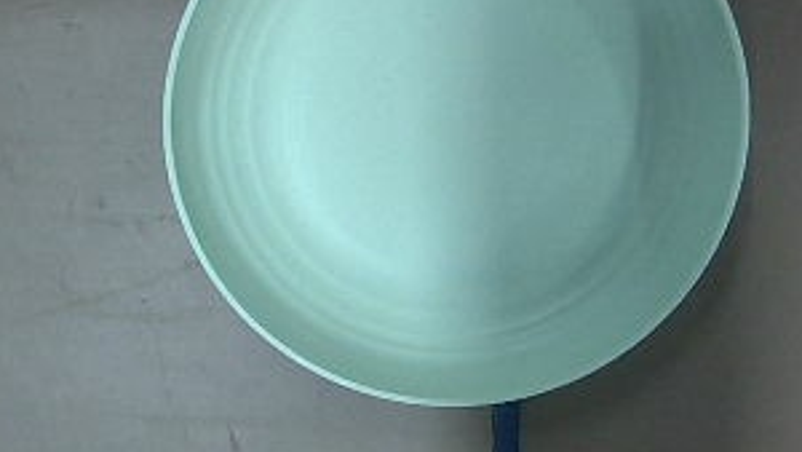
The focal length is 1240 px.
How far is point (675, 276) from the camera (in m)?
0.438
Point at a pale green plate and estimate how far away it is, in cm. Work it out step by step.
Location: (458, 84)
Endpoints: (164, 116), (747, 116)
Apparent span = 747 − 164 = 583 px
Physical span ≈ 20.0 cm
Depth = focal length × physical span / apparent span = 1240 × 20.0 / 583 = 42.5 cm
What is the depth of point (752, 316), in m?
0.462
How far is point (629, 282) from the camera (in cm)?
44.6
